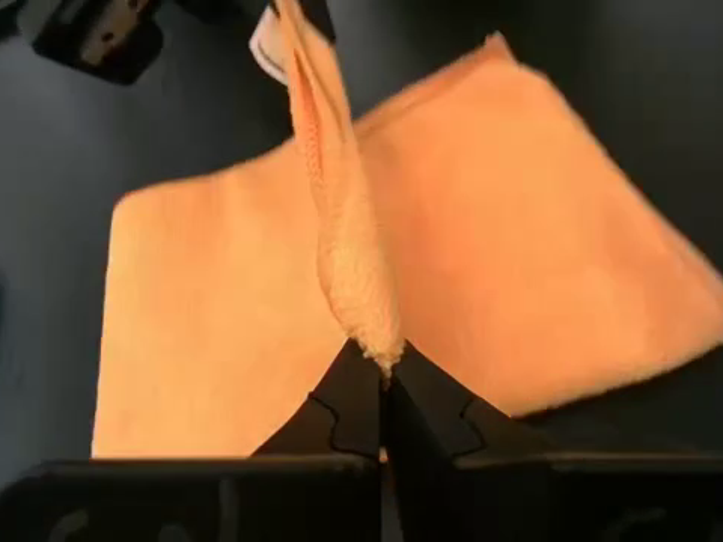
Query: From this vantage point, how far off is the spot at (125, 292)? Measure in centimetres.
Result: 22.3 centimetres
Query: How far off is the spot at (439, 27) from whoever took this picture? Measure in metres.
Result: 0.253 metres
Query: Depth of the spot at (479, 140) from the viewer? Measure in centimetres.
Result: 19.8 centimetres
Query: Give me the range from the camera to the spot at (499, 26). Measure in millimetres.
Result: 239 millimetres
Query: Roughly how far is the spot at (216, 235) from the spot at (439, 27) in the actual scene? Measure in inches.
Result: 6.1 inches
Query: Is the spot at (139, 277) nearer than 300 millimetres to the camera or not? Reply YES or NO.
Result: YES
